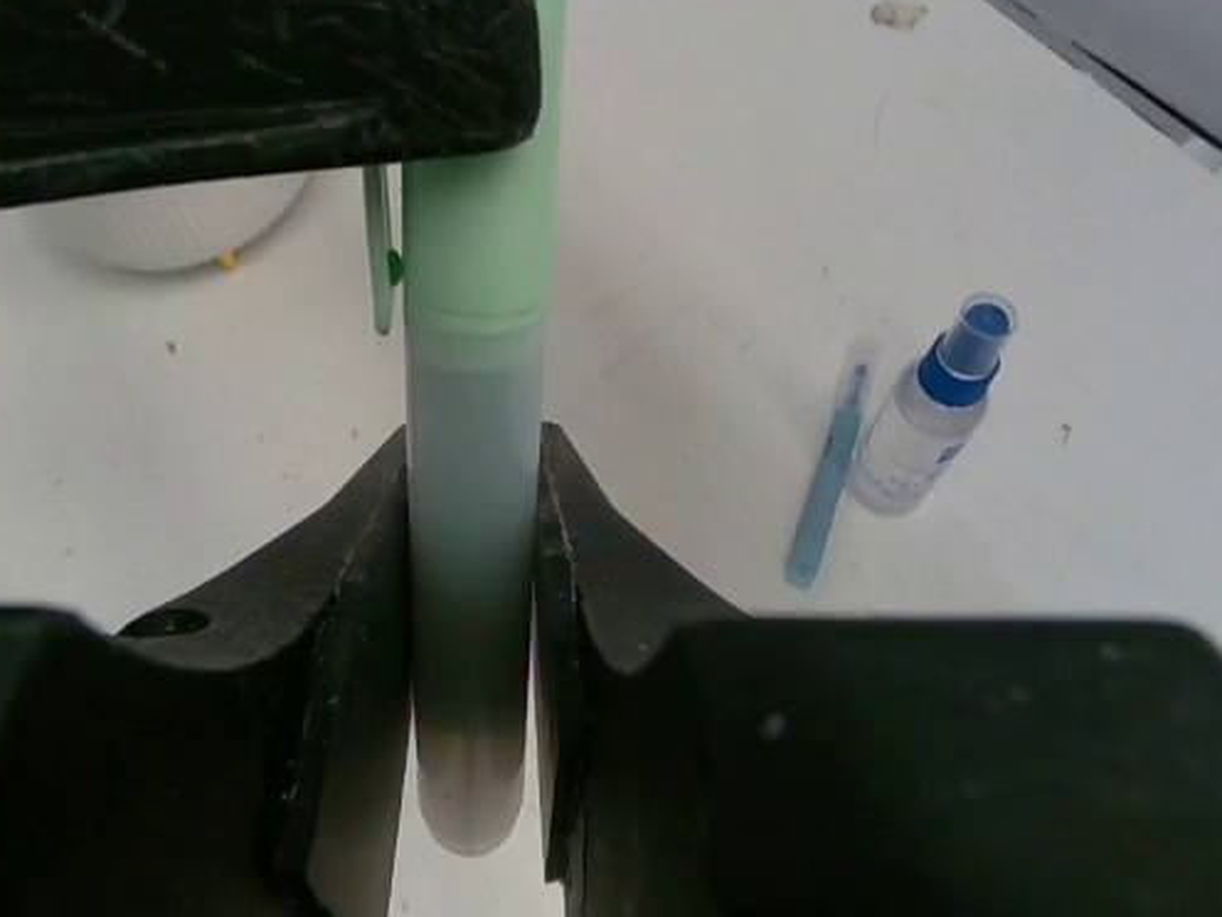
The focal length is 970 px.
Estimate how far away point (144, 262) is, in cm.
46.3
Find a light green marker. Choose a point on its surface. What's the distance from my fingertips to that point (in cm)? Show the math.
Where the fingertips would meet: pixel (479, 447), depth ≈ 14.9 cm
Light green marker: pixel (479, 213), depth ≈ 8.2 cm
Ahead = object depth - fingertip depth = 8.2 - 14.9 = -6.7 cm
Right of the fingertips ≈ 0.3 cm
Down from the fingertips ≈ -2.7 cm
Distance = sqrt(ahead^2 + right^2 + down^2) = sqrt((-6.7)^2 + 0.3^2 + (-2.7)^2) = 7.2 cm
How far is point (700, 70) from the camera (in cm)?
54.2
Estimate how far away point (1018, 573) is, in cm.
38.4
